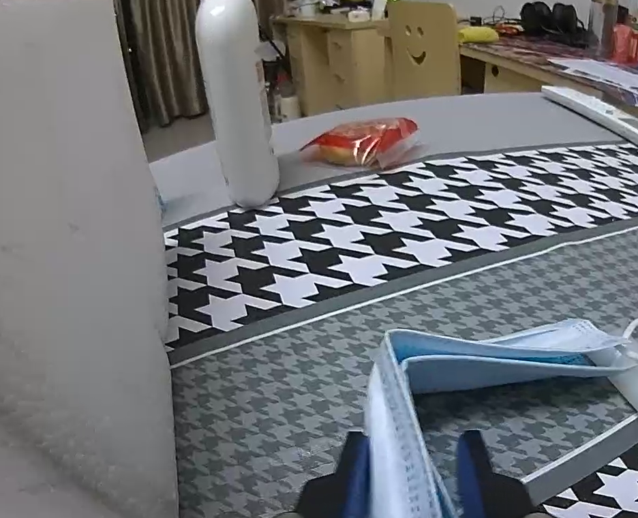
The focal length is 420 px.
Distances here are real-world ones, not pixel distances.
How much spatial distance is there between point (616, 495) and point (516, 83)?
84.8cm

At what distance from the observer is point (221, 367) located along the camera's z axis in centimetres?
17.7

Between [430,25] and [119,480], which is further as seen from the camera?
[430,25]

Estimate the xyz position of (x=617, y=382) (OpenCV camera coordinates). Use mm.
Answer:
(117, 46, 130)

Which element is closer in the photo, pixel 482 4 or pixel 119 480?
pixel 119 480

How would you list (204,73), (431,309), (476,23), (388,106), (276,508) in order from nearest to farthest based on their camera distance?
(276,508) < (431,309) < (204,73) < (388,106) < (476,23)

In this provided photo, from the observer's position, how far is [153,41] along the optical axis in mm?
3010

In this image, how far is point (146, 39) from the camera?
2.974 metres

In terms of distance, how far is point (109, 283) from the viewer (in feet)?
0.442

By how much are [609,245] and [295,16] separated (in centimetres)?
276.9

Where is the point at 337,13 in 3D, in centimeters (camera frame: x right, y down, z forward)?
(2.6, -137.0, 205.9)

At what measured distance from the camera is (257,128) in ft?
0.848

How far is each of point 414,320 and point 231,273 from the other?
105 millimetres

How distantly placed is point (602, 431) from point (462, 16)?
6.711 feet

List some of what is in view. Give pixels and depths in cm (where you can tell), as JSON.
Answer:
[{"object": "pump bottle", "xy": [236, 65], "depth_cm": 23.0}, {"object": "big white foam block", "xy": [1, 270]}, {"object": "red snack packet", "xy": [365, 140], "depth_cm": 30.0}, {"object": "houndstooth tablecloth", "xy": [478, 215], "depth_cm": 24.1}]

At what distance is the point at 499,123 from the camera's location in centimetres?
37.5

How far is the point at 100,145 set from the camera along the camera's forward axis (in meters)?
0.144

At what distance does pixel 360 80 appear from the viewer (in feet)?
5.399
